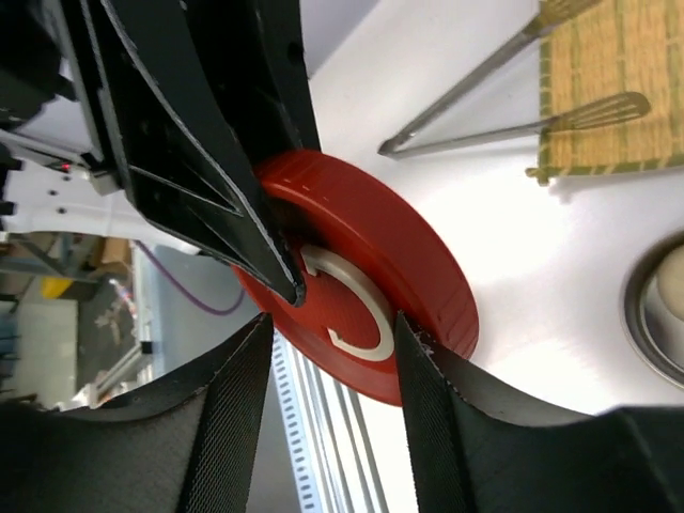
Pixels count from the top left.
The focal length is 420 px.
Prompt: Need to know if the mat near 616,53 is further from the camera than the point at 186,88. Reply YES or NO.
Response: YES

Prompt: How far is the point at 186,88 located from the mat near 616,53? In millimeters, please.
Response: ~385mm

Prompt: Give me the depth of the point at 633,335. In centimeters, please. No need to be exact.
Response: ~29cm

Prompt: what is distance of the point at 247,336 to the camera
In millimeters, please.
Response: ~115mm

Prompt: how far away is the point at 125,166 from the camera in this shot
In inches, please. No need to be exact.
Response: ~6in

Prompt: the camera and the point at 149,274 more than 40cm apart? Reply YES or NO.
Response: YES

